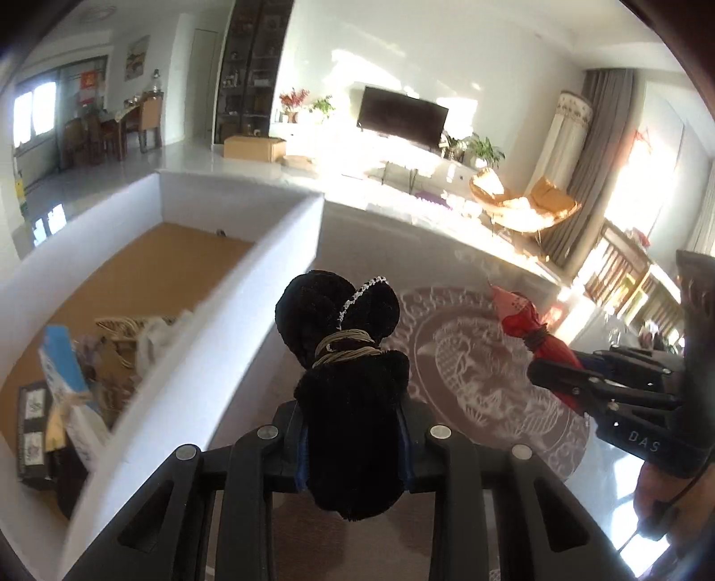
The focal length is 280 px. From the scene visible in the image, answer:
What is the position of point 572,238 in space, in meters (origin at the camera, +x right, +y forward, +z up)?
(1.966, 1.775, 0.629)

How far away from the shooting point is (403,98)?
210.1 centimetres

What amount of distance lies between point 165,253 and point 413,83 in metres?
2.924

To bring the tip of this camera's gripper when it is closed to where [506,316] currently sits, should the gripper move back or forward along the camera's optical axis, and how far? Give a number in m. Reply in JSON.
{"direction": "forward", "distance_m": 0.048}

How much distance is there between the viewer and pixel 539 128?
187.2 centimetres

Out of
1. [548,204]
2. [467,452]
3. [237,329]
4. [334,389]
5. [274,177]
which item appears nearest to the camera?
[467,452]

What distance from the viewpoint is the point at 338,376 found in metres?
0.095

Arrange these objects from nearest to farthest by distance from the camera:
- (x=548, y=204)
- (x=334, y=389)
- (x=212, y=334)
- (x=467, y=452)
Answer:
1. (x=467, y=452)
2. (x=334, y=389)
3. (x=212, y=334)
4. (x=548, y=204)

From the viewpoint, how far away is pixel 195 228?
407 mm

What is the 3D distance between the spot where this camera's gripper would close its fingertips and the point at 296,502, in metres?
0.129

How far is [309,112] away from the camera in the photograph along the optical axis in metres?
2.363

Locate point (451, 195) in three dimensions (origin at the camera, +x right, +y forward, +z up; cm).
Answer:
(101.6, 245.1, 114.6)

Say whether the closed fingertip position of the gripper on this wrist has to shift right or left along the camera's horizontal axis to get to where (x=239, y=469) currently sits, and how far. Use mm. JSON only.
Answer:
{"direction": "left", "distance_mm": 29}

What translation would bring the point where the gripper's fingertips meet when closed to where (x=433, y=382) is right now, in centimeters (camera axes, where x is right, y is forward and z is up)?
(9.2, 15.5, -4.5)

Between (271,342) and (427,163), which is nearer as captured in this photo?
(271,342)

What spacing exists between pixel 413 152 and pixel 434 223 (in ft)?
3.017

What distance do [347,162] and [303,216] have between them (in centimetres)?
268.6

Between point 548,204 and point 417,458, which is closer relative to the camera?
point 417,458

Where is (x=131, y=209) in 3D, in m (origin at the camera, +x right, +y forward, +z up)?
(-0.348, 0.312, 0.160)

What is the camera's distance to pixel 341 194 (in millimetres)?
2194

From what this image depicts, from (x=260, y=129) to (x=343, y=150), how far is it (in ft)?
3.438

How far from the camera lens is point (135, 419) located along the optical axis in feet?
0.336

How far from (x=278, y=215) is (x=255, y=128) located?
3072 millimetres

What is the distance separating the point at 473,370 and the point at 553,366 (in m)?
0.164

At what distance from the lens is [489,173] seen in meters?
1.836

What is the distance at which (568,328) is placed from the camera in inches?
16.99

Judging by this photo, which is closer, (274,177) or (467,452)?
(467,452)
